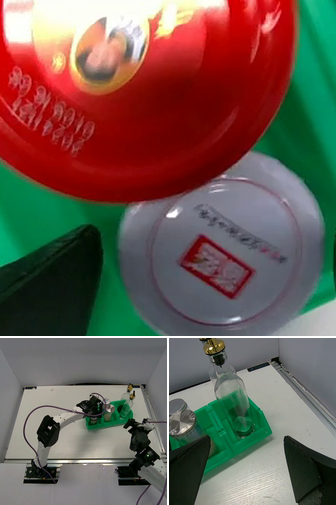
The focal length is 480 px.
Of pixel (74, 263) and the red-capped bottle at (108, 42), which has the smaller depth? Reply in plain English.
It looks like the red-capped bottle at (108, 42) is nearer.

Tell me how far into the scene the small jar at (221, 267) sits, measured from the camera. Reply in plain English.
About 13.0 centimetres.

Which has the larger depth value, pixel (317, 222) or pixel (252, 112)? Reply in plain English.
pixel (317, 222)

